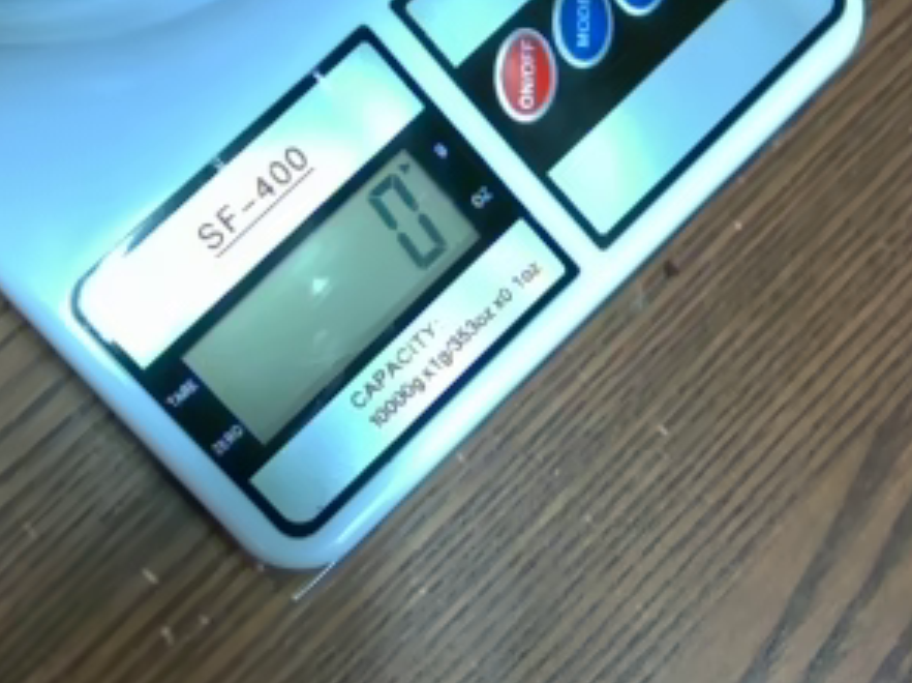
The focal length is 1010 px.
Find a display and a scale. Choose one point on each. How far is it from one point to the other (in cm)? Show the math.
Display: at (386, 243), depth ≈ 16.7 cm
Scale: at (308, 131), depth ≈ 16.5 cm
Difference in the image plane ≈ 2.2 cm
Depth difference = 16.7 - 16.5 = 0.2 cm
Total distance = √(difference in the image plane² + depth difference²) = √(2.2² + 0.2²) = 2.2 cm
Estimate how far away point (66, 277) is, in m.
0.160
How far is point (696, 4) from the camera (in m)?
0.176
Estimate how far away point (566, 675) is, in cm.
18.2
